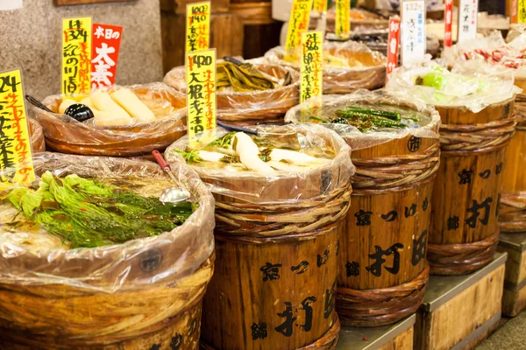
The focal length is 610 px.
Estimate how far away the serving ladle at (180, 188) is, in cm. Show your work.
Endpoints: (152, 151), (189, 199)
True size ≈ 20.6 cm
Apparent size = √((189 − 152)² + (199 − 151)²) = 61 px
Distance = focal length × true size ÷ apparent size = 610 × 20.6 ÷ 61 = 206.0 cm
